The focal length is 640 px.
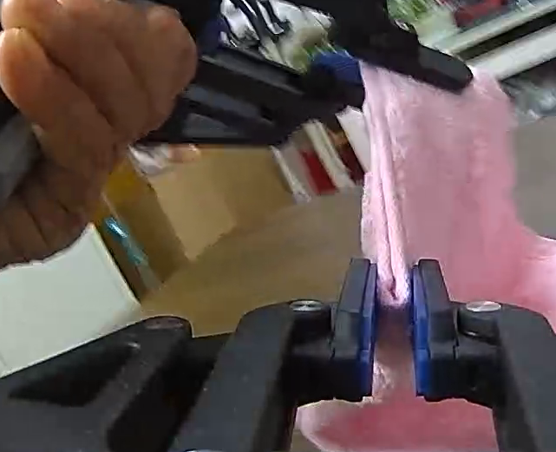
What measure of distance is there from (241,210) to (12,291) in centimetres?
81.9

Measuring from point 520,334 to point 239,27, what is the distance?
1.729 metres

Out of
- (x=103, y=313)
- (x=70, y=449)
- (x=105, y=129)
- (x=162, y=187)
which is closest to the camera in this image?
(x=70, y=449)

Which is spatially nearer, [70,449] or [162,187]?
[70,449]

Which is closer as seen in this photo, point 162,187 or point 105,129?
point 105,129

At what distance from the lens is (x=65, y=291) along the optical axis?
145.5cm

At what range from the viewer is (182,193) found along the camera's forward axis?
6.048ft

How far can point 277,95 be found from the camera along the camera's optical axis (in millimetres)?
241

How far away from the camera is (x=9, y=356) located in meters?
1.311

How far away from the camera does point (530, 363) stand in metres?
0.076

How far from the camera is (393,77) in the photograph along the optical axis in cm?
21.3

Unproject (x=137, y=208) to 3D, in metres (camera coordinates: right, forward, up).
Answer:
(-0.411, 1.857, 0.043)

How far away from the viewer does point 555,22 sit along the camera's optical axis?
1511 millimetres

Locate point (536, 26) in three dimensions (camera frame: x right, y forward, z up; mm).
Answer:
(684, 1565, 528)

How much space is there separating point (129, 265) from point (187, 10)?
1583 mm

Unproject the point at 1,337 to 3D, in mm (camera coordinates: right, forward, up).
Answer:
(-607, 1306, -254)

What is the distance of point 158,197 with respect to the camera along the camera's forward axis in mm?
1792

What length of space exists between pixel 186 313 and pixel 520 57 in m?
1.345

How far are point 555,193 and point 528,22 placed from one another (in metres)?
1.432

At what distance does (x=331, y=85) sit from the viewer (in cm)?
23.9

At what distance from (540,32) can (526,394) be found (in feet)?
5.509

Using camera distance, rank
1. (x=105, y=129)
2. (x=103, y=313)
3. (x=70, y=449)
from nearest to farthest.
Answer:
1. (x=70, y=449)
2. (x=105, y=129)
3. (x=103, y=313)
